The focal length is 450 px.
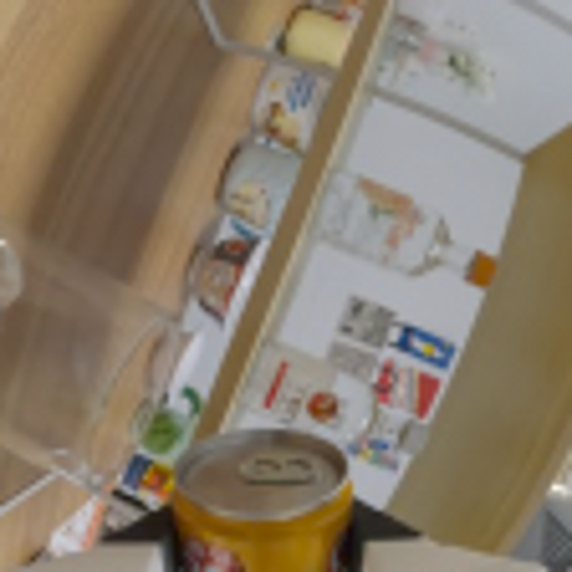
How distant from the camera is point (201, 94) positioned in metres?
0.413

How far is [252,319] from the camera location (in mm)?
191

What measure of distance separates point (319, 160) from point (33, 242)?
0.121 metres

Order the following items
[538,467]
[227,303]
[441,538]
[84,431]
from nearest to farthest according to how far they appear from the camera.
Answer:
[84,431]
[538,467]
[441,538]
[227,303]

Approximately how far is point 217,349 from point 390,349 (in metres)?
0.805

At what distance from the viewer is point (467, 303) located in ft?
6.527

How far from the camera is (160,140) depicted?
37.2cm

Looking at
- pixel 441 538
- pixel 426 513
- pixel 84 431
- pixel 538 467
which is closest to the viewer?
pixel 84 431

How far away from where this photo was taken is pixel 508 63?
1253mm

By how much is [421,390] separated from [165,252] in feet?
5.841

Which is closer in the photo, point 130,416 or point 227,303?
point 130,416

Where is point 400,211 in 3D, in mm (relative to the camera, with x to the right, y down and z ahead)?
(55, -35, 205)

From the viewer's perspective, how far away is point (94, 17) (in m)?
0.208

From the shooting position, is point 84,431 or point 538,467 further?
point 538,467

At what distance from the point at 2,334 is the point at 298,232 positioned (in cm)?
12.4

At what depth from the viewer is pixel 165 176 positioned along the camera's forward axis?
414 mm

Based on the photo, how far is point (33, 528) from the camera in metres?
0.379

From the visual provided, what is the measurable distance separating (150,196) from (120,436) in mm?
298

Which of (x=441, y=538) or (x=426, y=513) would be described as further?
(x=426, y=513)

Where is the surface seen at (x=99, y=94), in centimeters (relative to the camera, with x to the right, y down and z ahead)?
(-11.9, -12.6, 25.4)

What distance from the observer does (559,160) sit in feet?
0.958

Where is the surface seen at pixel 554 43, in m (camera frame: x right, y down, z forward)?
(0.835, -0.733, 1.015)

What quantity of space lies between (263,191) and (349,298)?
4.875 feet
